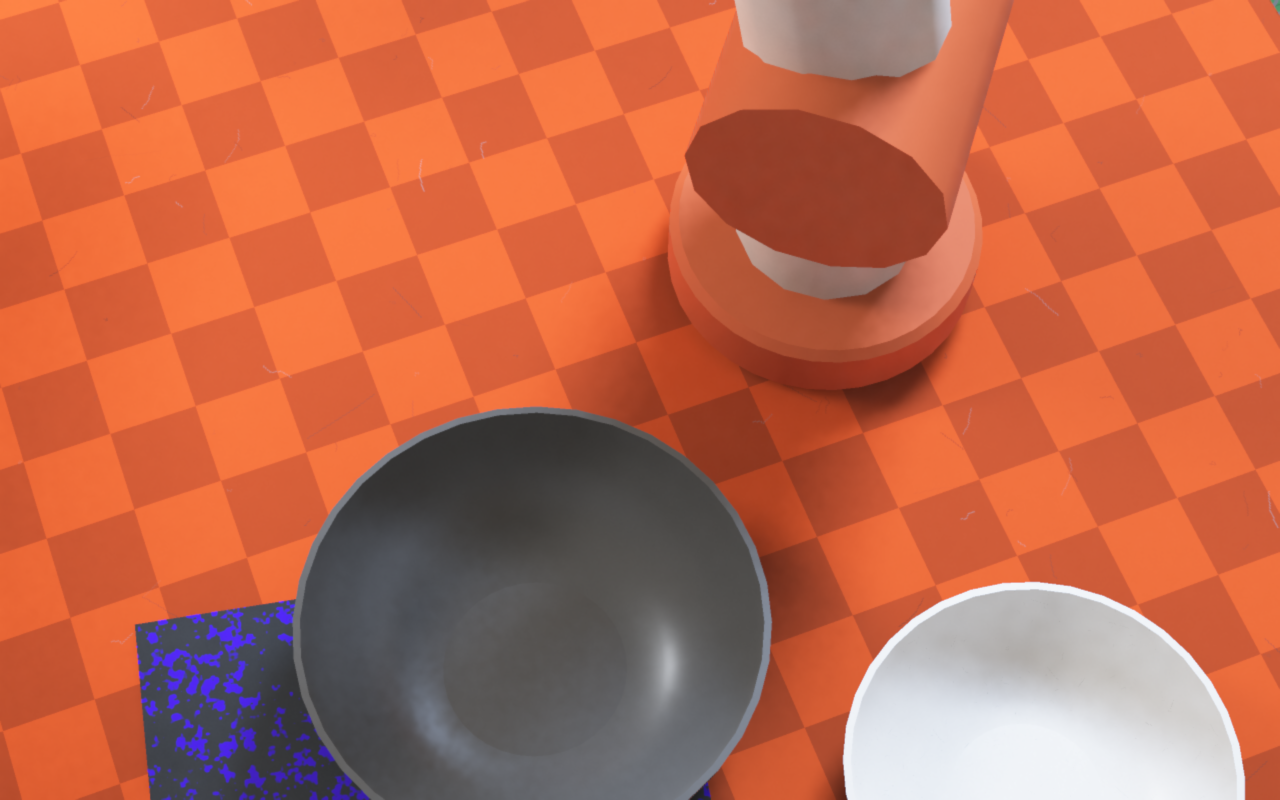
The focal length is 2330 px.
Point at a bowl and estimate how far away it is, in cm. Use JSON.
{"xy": [532, 616], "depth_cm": 100.4}
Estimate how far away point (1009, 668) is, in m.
0.991
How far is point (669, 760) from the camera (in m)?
0.961
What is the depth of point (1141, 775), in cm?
97.5
